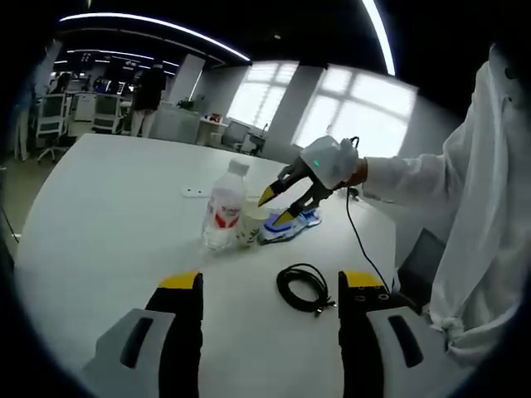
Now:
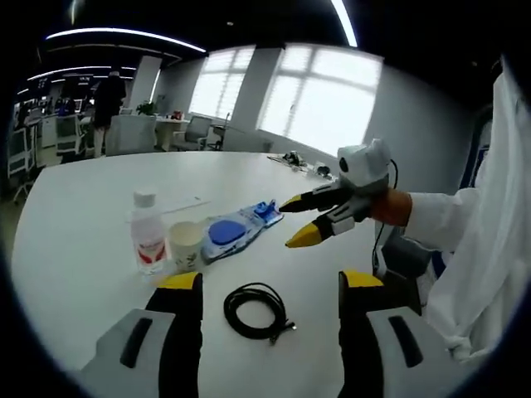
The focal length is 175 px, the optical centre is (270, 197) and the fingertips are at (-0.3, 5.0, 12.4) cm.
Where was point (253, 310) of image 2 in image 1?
[302, 286]
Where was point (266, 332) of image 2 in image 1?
[312, 306]
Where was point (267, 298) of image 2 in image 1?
[312, 279]
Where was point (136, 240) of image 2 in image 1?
[217, 203]
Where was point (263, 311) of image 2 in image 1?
[309, 288]
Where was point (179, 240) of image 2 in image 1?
[250, 213]
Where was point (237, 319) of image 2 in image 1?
[289, 291]
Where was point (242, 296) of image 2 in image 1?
[293, 274]
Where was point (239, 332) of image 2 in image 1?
[289, 304]
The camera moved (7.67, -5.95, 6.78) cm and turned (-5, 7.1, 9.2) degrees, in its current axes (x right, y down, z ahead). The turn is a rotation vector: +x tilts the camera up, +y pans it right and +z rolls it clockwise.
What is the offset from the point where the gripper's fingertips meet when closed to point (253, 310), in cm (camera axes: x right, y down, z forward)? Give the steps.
Same point in image 1: (302, 286)
Lens distortion: too large to triangulate
Depth: about 26.4 cm
Right of the camera: about -3.0 cm
Down from the camera: about 20.2 cm
Offset = (right, down, depth) - fingertips = (-3.0, 20.2, 26.4) - (-0.3, 5.0, 12.4) = (-2.7, 15.2, 14.0) cm
If I closed now, would that point be between the fingertips? no
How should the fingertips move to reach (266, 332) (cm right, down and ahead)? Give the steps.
Same point in image 1: (312, 306)
Lens distortion: too large to triangulate
Depth: about 21.8 cm
Right of the camera: about -0.6 cm
Down from the camera: about 21.7 cm
Offset = (right, down, depth) - fingertips = (-0.6, 21.7, 21.8) - (-0.3, 5.0, 12.4) = (-0.3, 16.7, 9.4) cm
If I closed now, would that point be between the fingertips? no
